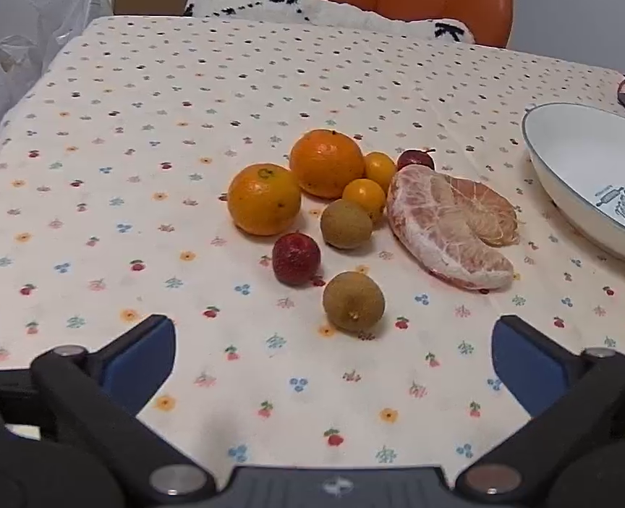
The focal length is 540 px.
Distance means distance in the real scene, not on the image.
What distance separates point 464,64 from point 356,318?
1.383ft

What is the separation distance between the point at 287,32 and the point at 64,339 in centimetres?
43.2

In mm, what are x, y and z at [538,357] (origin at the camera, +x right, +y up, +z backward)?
(52, -25, -116)

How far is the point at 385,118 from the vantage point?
41.7cm

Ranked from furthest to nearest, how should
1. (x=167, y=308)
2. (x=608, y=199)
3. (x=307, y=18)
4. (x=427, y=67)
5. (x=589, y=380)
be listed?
(x=307, y=18)
(x=427, y=67)
(x=608, y=199)
(x=167, y=308)
(x=589, y=380)

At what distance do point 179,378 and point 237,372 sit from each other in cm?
2.4

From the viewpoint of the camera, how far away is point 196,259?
265 mm

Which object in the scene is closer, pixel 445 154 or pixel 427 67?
pixel 445 154

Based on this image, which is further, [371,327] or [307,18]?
[307,18]

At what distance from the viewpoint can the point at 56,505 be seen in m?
0.053

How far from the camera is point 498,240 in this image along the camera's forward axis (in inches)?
12.11

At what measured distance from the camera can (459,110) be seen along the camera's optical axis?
1.490ft

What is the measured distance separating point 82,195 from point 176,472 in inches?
10.14

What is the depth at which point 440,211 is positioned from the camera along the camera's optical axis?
0.292m

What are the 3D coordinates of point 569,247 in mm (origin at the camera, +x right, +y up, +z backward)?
(165, 1, -319)

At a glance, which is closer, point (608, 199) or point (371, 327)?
point (371, 327)

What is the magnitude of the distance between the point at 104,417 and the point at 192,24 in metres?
0.529

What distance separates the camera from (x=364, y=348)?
0.786 feet

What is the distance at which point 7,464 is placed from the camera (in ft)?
0.189

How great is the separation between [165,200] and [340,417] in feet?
0.523

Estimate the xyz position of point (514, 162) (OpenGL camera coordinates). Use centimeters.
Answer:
(15.8, 6.9, -39.5)

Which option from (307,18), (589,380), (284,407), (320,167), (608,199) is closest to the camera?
(589,380)

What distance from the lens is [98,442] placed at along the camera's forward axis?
6.9 centimetres
